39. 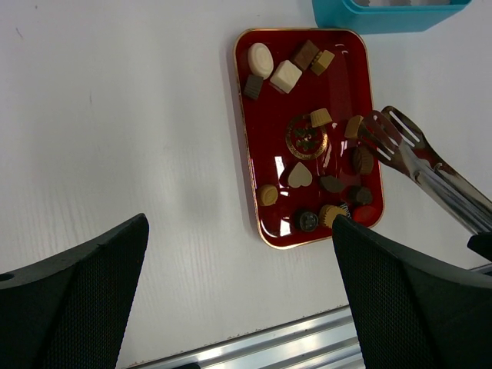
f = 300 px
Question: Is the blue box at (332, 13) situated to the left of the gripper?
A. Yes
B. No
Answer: B.

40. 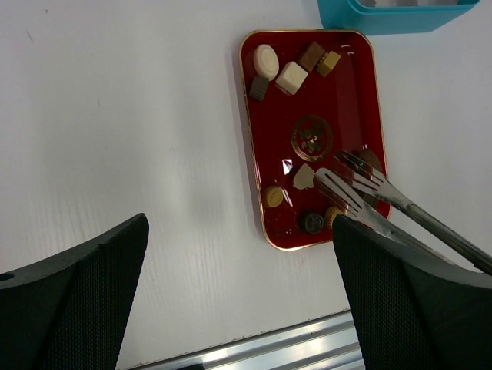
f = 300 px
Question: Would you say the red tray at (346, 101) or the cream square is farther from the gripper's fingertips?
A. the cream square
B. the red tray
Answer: B.

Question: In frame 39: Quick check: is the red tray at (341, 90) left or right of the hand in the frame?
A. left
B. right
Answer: B.

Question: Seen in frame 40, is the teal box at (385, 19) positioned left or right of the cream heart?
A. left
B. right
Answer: B.

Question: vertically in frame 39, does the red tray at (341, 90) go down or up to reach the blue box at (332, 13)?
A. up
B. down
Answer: A.

